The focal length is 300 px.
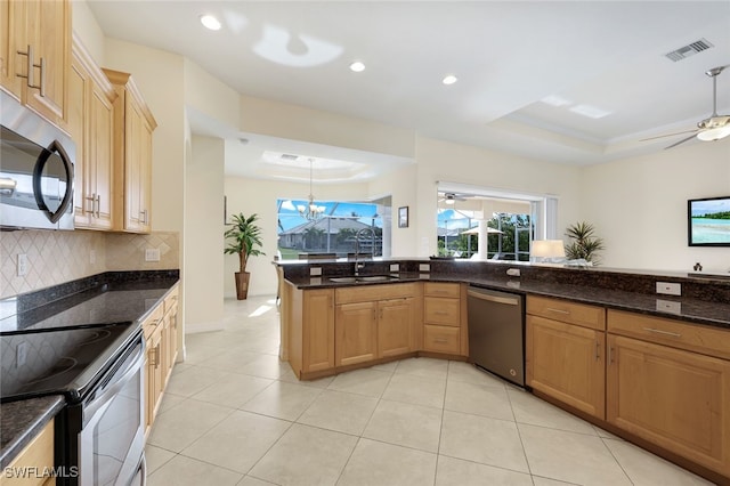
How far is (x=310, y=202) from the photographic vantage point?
682 centimetres

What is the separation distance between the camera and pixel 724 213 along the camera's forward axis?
4684 millimetres

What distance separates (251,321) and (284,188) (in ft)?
12.0

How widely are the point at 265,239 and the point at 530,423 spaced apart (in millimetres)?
6317

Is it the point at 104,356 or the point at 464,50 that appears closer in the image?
the point at 104,356

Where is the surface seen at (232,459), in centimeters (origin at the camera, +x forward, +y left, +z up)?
(175, 79, -128)

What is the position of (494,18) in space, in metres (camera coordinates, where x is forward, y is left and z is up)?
(2.35, -1.03, 1.78)

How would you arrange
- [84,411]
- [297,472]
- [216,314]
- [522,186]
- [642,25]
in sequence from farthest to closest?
[522,186]
[216,314]
[642,25]
[297,472]
[84,411]

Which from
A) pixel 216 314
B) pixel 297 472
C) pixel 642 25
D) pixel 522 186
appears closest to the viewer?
pixel 297 472

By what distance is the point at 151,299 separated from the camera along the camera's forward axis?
205cm

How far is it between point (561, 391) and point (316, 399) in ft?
6.25

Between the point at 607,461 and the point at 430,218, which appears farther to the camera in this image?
the point at 430,218

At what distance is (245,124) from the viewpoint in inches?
144

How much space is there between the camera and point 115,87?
2.16 m

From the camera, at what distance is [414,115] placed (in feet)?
13.7

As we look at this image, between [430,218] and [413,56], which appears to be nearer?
[413,56]

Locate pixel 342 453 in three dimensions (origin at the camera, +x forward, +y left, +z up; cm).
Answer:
(180, 14, -129)

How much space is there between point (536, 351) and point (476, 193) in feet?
12.6

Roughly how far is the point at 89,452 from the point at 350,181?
6816 mm

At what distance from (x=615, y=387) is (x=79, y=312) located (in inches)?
131

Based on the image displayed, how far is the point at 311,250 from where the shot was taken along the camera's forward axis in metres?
8.32

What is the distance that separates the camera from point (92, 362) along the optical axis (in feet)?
3.28

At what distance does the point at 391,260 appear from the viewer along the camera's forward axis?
383cm
